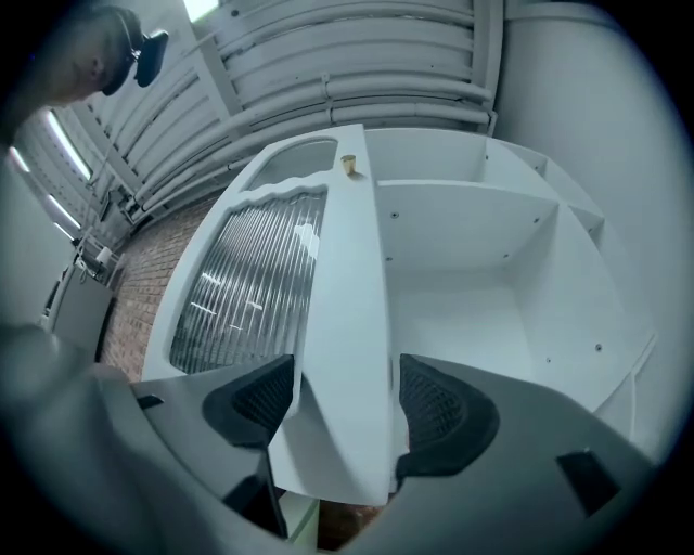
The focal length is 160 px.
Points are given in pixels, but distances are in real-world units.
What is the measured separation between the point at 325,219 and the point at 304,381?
152 millimetres

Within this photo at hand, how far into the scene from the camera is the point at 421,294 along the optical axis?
367 millimetres

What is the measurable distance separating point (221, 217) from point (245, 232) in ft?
0.26

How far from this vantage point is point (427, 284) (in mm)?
375

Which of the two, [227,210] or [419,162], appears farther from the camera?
[419,162]

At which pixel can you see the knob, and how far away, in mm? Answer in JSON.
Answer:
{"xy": [348, 165], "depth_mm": 196}

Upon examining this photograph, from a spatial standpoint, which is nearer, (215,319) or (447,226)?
(215,319)

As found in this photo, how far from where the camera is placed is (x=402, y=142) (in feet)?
1.25

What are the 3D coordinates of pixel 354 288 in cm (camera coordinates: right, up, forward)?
(0.7, -1.1, 12.5)

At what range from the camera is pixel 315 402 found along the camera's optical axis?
86mm

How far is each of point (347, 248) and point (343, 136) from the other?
1.150 ft

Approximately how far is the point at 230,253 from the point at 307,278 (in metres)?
0.13

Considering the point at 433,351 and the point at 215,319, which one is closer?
the point at 215,319

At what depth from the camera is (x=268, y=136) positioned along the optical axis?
801 millimetres

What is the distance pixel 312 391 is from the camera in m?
0.09

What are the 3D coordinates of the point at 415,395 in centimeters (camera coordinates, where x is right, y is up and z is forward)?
(3.5, -6.0, 6.7)

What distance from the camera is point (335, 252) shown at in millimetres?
146

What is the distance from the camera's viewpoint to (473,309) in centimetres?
32.6
